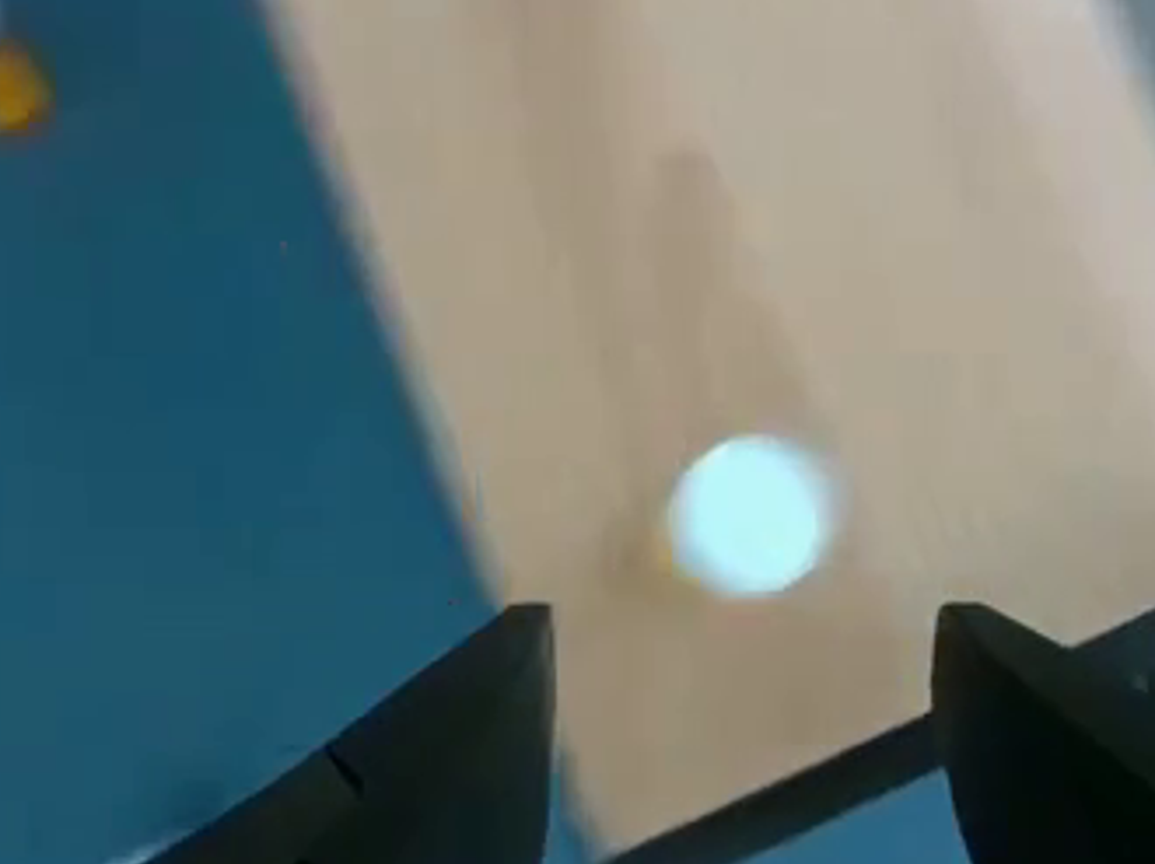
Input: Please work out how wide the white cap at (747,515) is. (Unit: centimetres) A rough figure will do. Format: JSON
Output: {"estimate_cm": 3}
